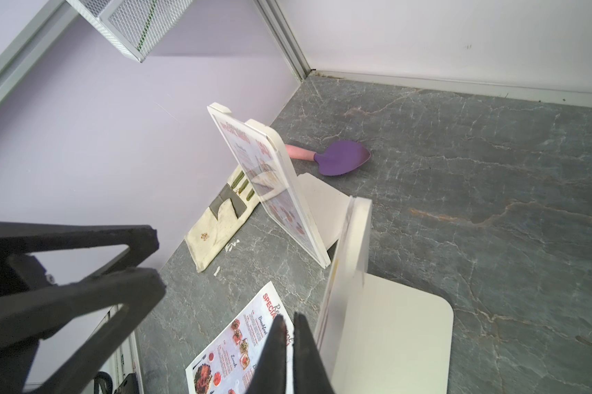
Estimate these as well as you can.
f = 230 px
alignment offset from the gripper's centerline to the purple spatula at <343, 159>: 9.5 centimeters right; 3.5 centimeters down
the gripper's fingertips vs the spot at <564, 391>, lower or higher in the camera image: higher
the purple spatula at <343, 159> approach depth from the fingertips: 32.8 centimeters
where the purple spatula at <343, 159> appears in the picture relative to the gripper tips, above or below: above
